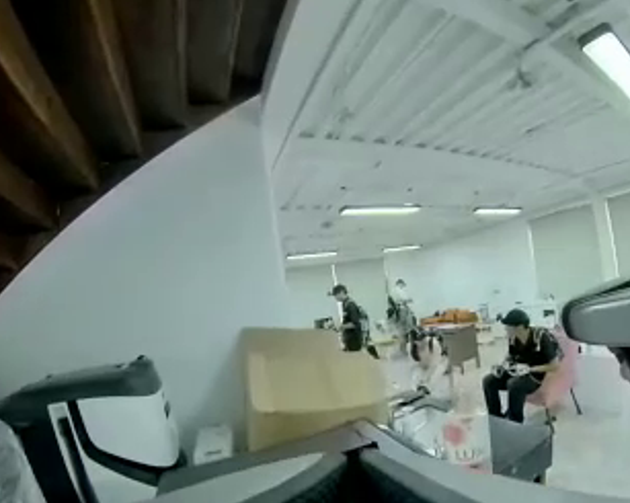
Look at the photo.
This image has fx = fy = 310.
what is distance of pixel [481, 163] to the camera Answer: Pixel [481, 163] lies at roughly 325.6 centimeters from the camera.
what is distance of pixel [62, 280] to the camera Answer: Pixel [62, 280] lies at roughly 128.1 centimeters from the camera.
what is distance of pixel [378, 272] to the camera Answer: Pixel [378, 272] lies at roughly 571.4 centimeters from the camera.
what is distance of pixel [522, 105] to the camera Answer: Pixel [522, 105] lies at roughly 217.8 centimeters from the camera.
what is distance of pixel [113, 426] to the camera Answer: Pixel [113, 426] lies at roughly 87.1 centimeters from the camera.
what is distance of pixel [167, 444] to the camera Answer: Pixel [167, 444] lies at roughly 99.6 centimeters from the camera.
